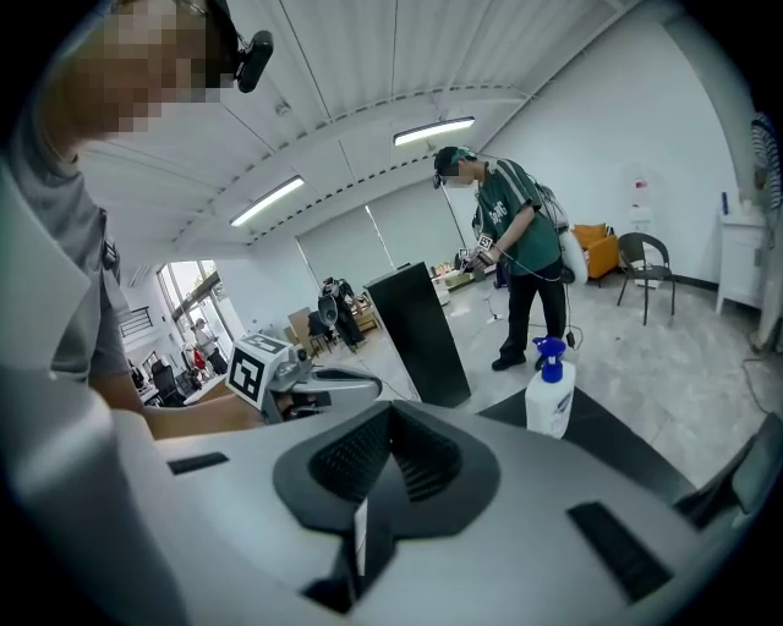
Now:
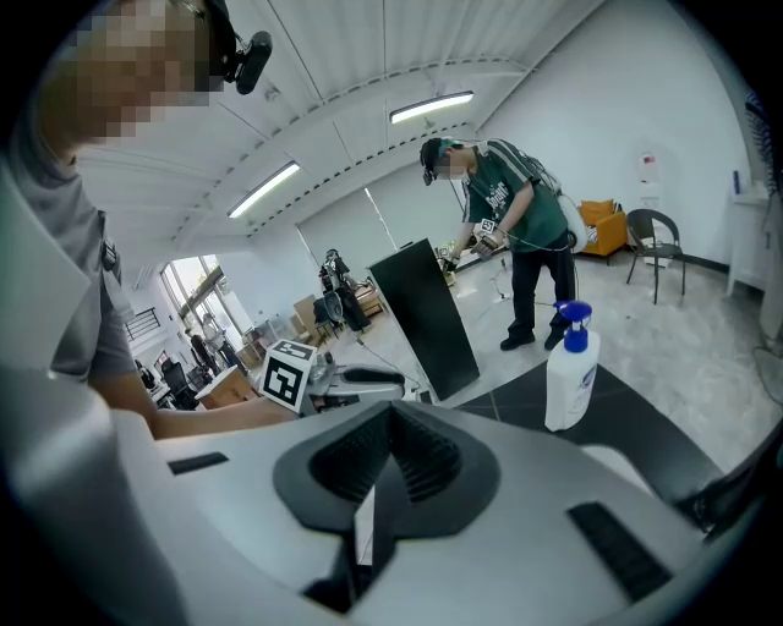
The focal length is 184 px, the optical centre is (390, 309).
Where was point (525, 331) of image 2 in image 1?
[516, 353]
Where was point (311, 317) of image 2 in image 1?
[305, 329]
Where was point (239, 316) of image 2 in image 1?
[232, 323]
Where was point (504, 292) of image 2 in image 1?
[497, 313]
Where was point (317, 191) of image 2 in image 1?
[319, 205]
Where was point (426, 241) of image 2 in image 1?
[422, 264]
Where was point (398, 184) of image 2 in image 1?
[398, 203]
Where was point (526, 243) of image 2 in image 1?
[521, 266]
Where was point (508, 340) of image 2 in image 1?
[499, 361]
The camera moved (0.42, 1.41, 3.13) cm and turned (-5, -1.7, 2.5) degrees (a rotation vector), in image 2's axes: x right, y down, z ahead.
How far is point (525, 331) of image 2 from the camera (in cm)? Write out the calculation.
Same point in image 1: (516, 353)
Lens distortion: too large to triangulate
Depth ≈ 121.6 cm
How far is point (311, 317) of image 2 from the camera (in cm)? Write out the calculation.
Same point in image 1: (305, 329)
Lens distortion: small
Without the rotation = (305, 329) rotated by (5, 1.7, -2.5) degrees = (313, 316)
Shift in x = 313 - 311 = 2 px, too small to triangulate
Depth ≈ 391.8 cm
